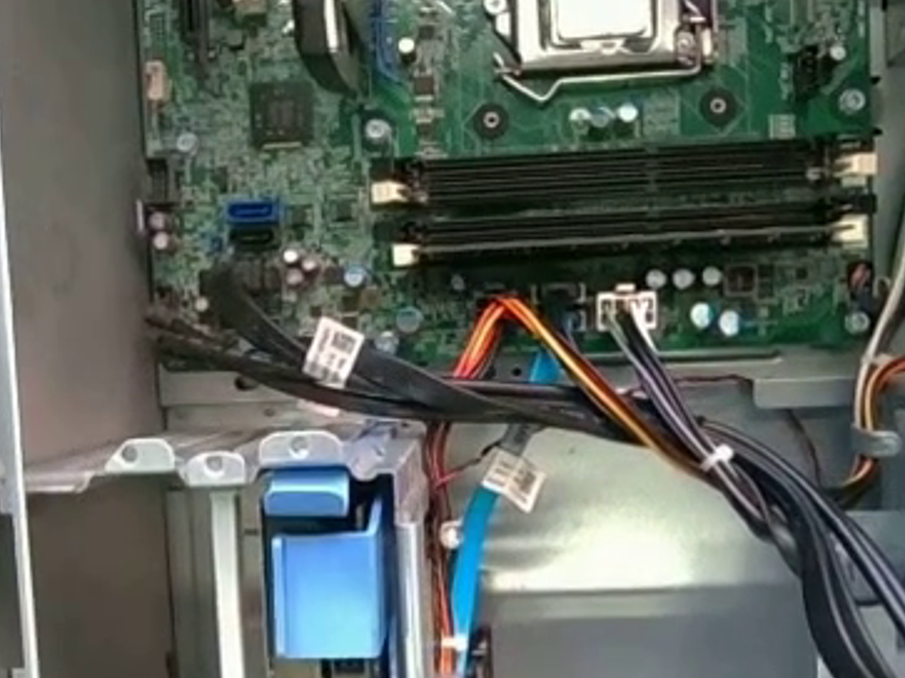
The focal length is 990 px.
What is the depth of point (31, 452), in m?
0.243
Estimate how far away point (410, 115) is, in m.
0.336
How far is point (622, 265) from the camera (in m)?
0.329
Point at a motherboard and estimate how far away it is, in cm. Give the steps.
Location: (472, 48)
Edges: (143, 82), (871, 82)
Span in pixels = 871 - 143 = 728 px
Actual span ≈ 24.4 cm
Distance = focal length · actual span / span in pixels = 990 · 24.4 / 728 = 33.2 cm
